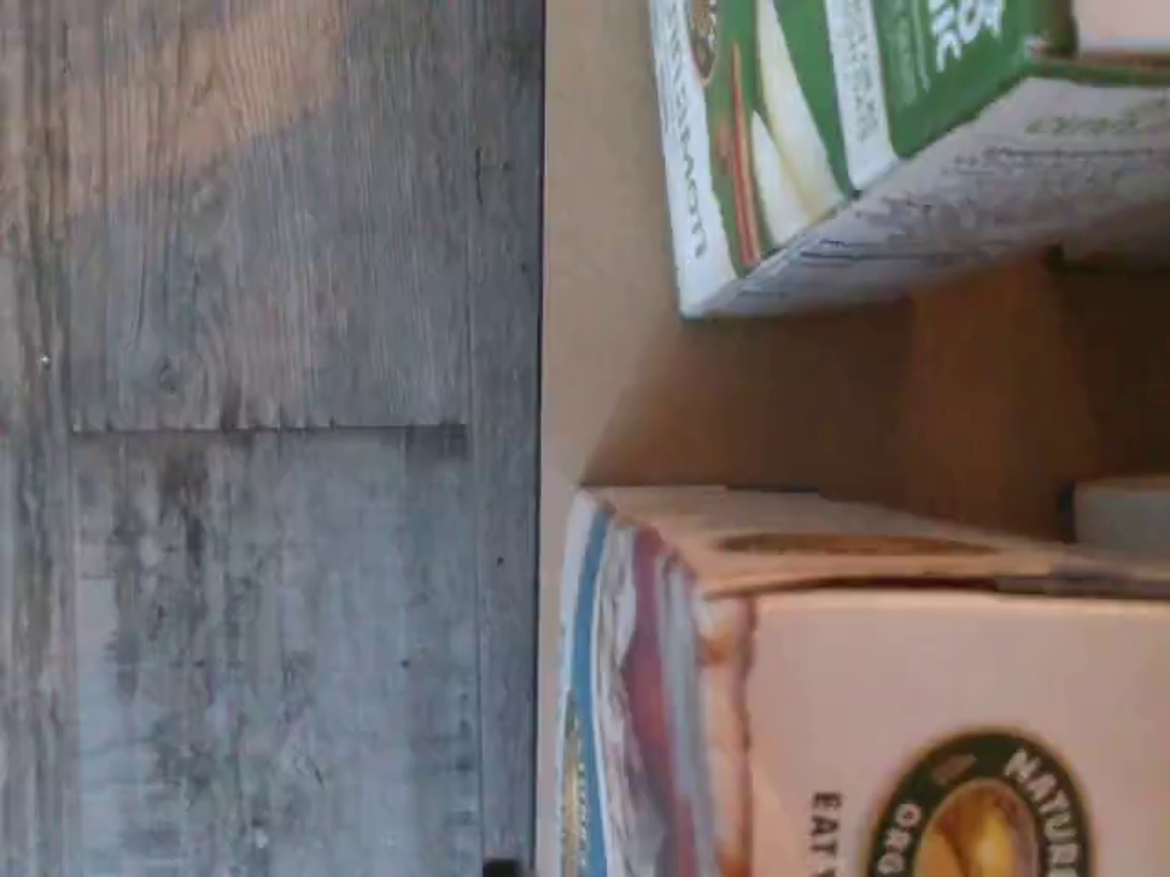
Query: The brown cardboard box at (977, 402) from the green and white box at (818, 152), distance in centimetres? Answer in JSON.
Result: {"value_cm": 16.5}
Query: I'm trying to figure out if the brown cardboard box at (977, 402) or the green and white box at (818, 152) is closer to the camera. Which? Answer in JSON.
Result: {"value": "green and white box"}
